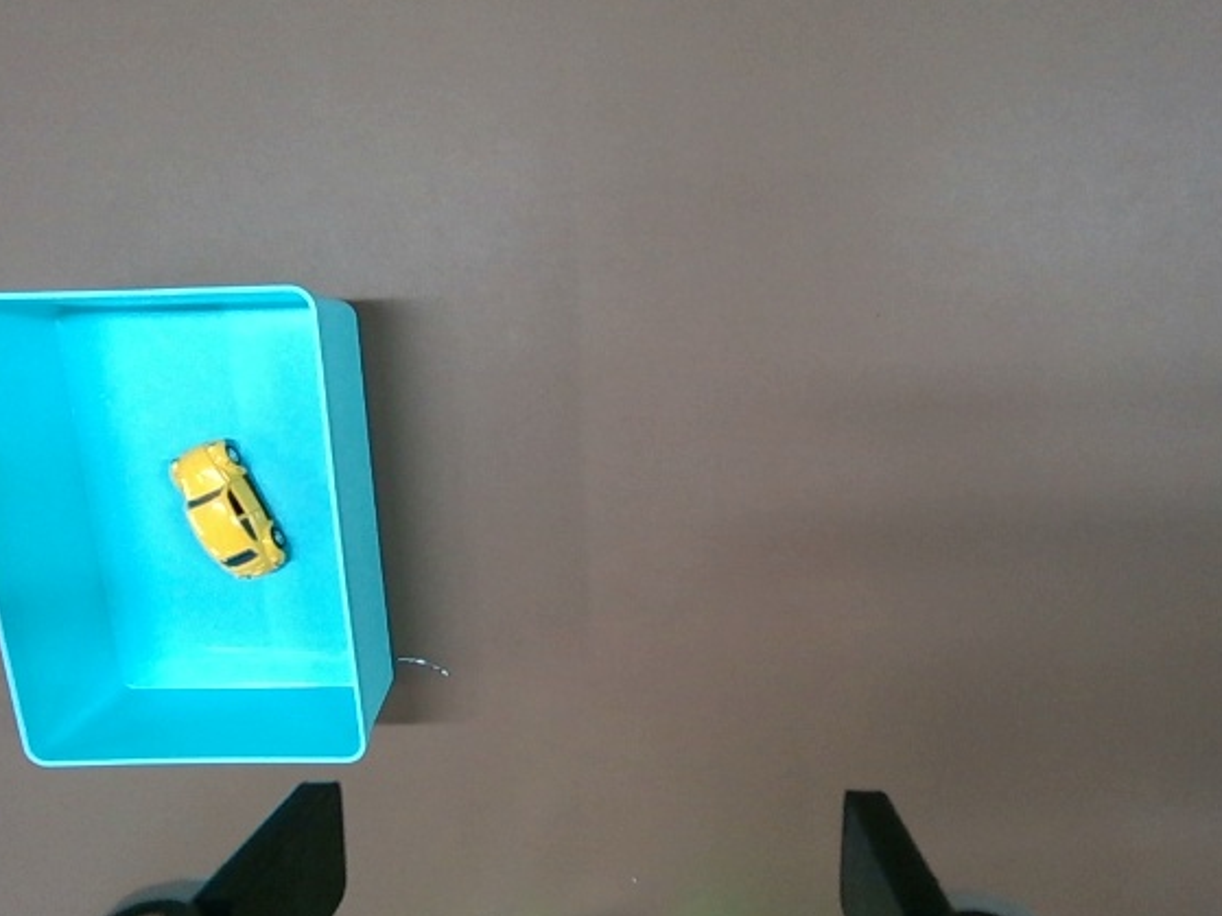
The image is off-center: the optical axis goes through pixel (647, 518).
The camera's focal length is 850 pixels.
Using a camera-centered coordinate system with x right, y down, z forward, where is the car, in centimetres?
Answer: (-30.2, 0.0, 61.2)
